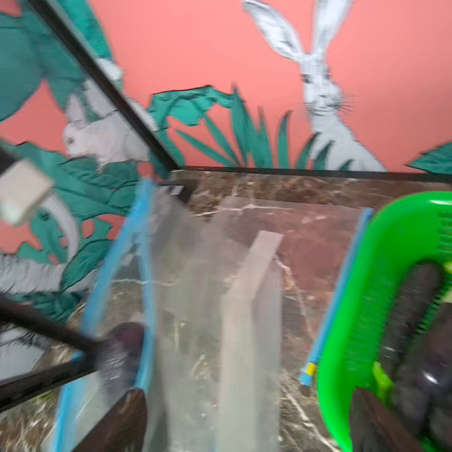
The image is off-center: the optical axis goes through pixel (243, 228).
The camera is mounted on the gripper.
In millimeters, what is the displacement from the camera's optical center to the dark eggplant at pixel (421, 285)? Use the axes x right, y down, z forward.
(201, 52, 327)
